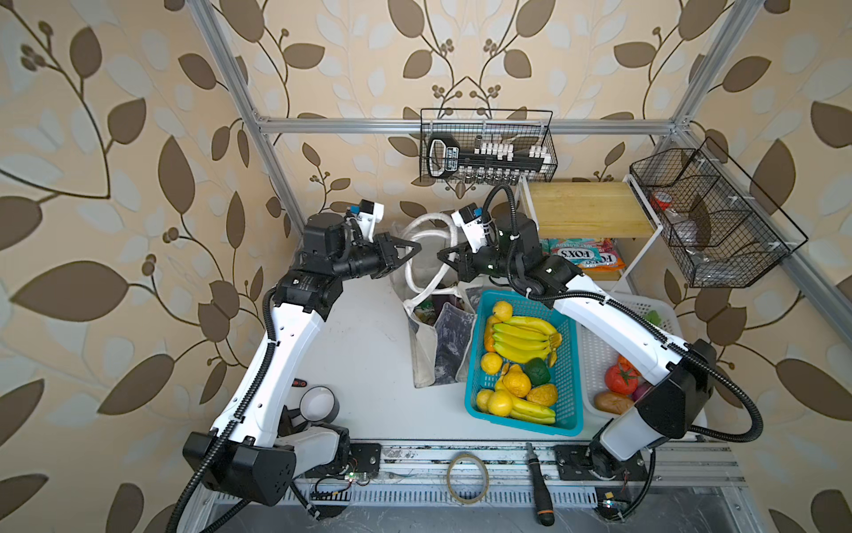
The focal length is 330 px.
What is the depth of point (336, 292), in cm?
52.1
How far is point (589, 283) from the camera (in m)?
0.53
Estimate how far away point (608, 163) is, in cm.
104.6
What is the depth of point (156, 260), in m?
0.63
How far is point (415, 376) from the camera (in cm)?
88.2
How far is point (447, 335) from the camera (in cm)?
80.1
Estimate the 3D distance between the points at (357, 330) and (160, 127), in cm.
65.4
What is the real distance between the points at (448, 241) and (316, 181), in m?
0.65
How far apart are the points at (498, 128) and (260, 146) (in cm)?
69.7
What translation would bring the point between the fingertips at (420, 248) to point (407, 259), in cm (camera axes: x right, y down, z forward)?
-2.3, 2.3, -3.3
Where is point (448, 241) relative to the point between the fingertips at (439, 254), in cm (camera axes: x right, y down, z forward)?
2.0, -2.7, -4.0
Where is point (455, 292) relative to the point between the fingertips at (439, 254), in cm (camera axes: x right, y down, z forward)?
3.7, 8.7, 1.9
